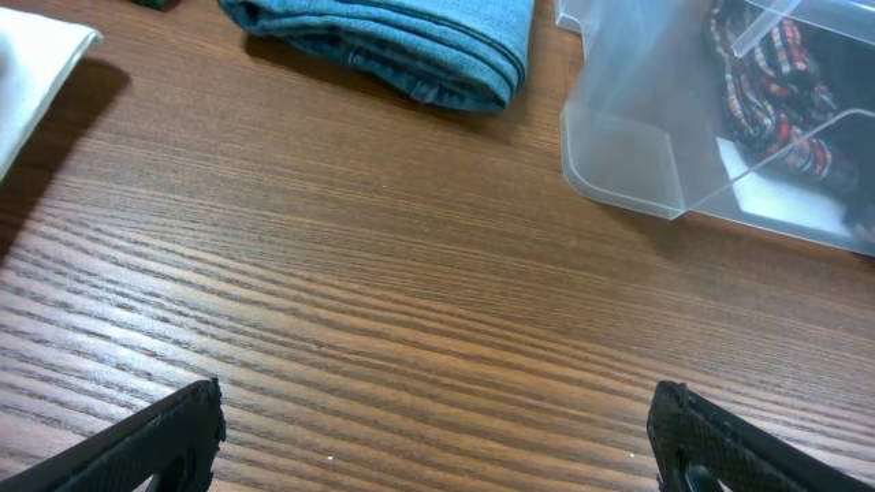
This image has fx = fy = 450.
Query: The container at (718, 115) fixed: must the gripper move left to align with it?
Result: No
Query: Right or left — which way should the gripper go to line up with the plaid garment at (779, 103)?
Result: Right
